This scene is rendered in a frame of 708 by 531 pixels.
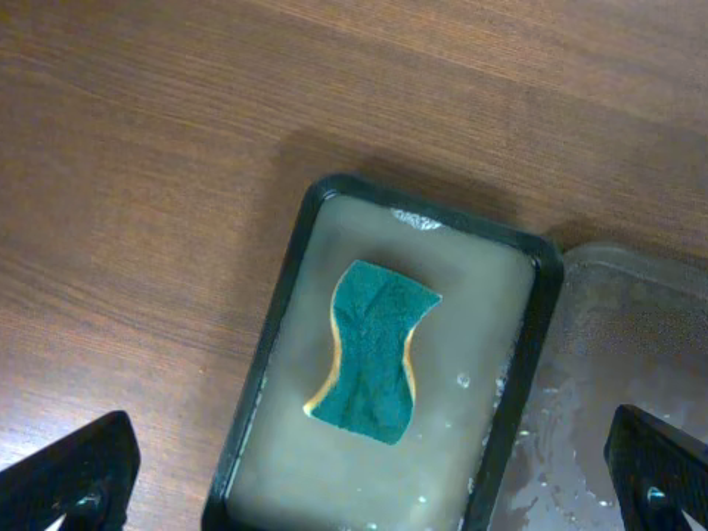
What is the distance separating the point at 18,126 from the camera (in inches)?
14.95

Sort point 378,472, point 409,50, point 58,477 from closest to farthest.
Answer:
point 58,477, point 378,472, point 409,50

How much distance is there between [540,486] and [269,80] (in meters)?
0.377

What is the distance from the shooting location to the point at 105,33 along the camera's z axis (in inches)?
15.15

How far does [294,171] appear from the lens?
0.375 meters

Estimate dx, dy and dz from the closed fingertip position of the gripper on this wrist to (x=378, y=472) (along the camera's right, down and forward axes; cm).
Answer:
(1.5, 12.0, 25.9)

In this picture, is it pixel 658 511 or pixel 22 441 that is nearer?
pixel 658 511

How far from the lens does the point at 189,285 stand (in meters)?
0.369

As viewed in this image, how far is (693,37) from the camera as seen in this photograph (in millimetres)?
379

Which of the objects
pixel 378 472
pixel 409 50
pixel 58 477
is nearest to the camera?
pixel 58 477

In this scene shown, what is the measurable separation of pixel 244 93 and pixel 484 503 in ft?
1.181

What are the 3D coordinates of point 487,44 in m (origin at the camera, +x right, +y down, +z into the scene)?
(0.108, -0.178, 0.381)

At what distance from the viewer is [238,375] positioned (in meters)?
0.364

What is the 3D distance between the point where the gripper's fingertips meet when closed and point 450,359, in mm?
276

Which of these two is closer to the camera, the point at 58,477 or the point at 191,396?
the point at 58,477

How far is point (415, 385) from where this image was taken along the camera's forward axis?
35.8cm

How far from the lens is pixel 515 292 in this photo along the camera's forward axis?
1.184 ft

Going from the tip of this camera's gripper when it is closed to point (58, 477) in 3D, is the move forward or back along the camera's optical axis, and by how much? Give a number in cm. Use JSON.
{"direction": "back", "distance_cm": 2.0}

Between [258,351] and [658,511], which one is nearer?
[658,511]

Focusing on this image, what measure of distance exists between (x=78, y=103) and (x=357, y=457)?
1.137ft

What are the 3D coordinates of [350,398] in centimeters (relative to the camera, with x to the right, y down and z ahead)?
(-0.2, 9.1, 32.7)

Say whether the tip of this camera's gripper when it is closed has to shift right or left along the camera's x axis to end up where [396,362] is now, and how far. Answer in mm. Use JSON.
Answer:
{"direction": "right", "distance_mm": 26}

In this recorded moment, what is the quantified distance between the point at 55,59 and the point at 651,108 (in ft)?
1.564

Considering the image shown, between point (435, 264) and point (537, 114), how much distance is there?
14.8 cm

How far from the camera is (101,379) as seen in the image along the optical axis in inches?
14.36

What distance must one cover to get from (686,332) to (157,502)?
424mm

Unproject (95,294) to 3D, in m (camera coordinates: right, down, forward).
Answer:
(-0.195, 0.022, 0.369)
